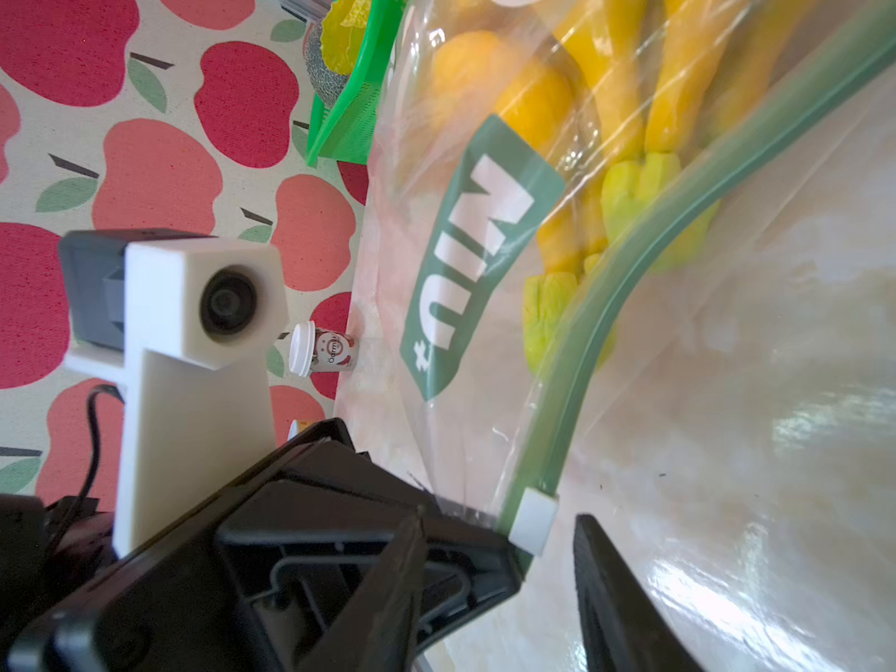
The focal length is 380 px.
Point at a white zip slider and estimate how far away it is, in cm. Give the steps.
Pixel: (533, 521)
Endpoints: (523, 551), (543, 493)
Size in pixels = √((543 - 523)² + (551 - 493)²) = 61 px
Physical size ≈ 1.5 cm
Depth = focal length · physical size / size in pixels = 380 · 1.5 / 61 = 9.3 cm
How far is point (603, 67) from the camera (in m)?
0.105
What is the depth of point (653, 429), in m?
0.161
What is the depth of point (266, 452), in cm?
11.7
